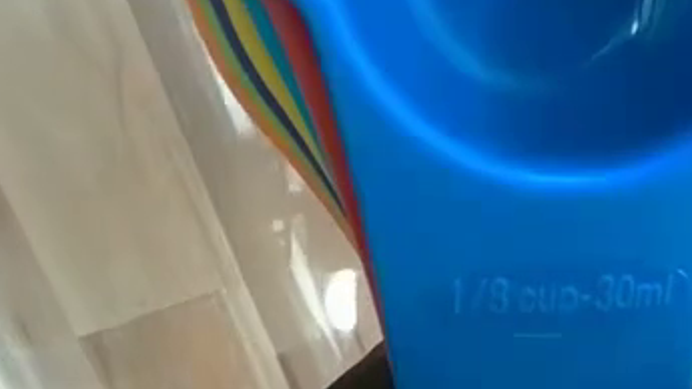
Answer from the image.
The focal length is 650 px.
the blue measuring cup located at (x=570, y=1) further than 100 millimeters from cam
Nope.
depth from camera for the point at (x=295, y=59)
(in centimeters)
6.5 centimeters.
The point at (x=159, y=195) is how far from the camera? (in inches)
6.9 inches.
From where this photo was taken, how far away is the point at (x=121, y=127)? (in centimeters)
17.3 centimeters.
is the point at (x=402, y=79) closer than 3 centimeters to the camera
Nope.
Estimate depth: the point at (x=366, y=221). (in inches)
2.6 inches.
